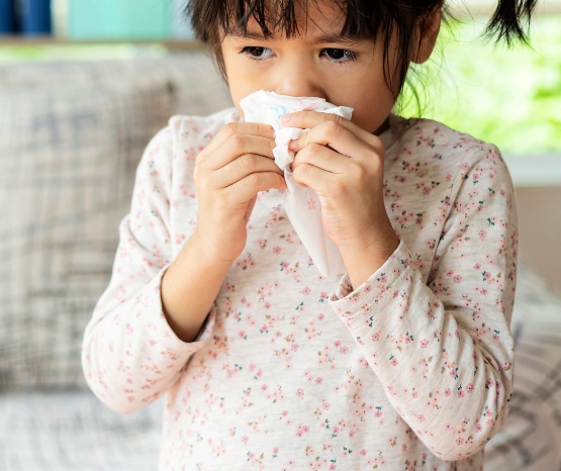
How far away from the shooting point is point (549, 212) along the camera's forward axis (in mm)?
2391

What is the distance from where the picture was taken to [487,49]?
8.03ft

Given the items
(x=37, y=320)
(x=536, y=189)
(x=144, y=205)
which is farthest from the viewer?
(x=536, y=189)

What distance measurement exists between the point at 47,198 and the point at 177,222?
638mm

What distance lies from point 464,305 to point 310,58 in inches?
10.1

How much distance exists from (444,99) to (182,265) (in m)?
1.76

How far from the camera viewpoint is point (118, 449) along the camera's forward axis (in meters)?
1.37

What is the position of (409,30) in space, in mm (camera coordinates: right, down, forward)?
(113, -179, 789)

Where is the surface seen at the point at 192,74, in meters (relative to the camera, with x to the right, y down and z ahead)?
(-0.16, -0.29, 1.61)

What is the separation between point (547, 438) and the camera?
1261 millimetres

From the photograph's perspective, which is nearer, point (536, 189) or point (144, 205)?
point (144, 205)

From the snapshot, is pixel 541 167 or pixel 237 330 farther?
pixel 541 167

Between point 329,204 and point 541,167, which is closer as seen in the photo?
point 329,204

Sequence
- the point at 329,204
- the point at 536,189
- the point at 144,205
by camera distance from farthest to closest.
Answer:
the point at 536,189 > the point at 144,205 > the point at 329,204

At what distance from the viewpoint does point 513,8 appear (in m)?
0.86

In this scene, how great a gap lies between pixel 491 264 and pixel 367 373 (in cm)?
15

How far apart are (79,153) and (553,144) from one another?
1.52 meters

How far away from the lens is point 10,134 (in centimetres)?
145

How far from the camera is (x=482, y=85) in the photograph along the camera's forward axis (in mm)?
2461

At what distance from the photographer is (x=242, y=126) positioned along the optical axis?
0.76 metres

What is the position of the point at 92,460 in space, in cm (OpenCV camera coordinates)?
(-27, 32, 133)

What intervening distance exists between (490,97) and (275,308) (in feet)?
5.85

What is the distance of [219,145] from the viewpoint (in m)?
0.76
